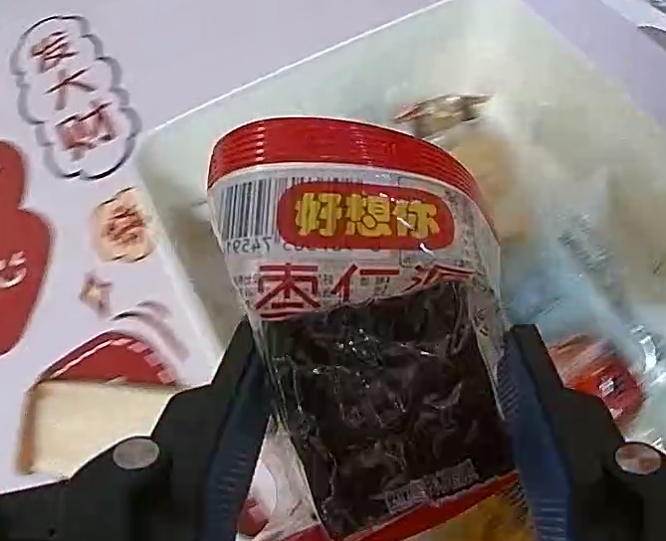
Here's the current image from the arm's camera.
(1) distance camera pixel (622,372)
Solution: 10.0 inches.
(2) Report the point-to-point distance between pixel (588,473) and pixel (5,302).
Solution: 15.0 inches.
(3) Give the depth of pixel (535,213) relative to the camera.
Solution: 12.3 inches.
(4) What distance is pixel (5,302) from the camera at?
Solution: 14.3 inches.
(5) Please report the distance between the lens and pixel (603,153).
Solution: 12.7 inches.
